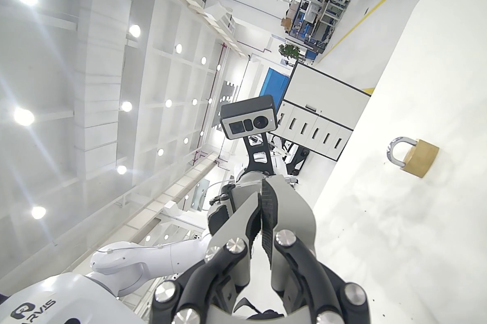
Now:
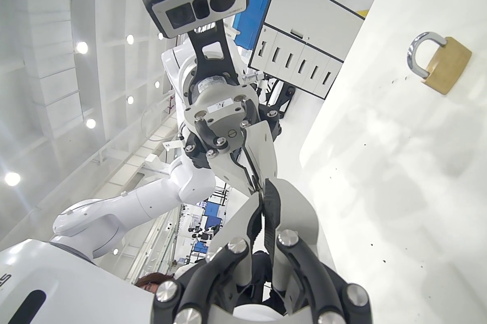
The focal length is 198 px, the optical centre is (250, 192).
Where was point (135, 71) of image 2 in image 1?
[168, 129]
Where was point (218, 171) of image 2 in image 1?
hidden
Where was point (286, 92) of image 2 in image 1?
[301, 152]
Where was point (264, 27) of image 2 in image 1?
[283, 102]
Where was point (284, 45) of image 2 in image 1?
[300, 116]
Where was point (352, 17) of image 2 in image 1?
[359, 95]
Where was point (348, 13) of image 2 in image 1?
[356, 92]
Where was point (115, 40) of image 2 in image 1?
[155, 103]
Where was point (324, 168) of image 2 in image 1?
[333, 228]
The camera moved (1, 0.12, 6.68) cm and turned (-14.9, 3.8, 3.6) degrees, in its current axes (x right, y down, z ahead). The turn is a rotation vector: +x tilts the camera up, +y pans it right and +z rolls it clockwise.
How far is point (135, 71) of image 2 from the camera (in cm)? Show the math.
In image 1: (168, 129)
Lens distortion: too large to triangulate
Estimated depth ≈ 408.3 cm
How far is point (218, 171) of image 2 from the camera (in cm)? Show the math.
In image 1: hidden, so can't triangulate
Estimated depth ≈ 15.2 cm
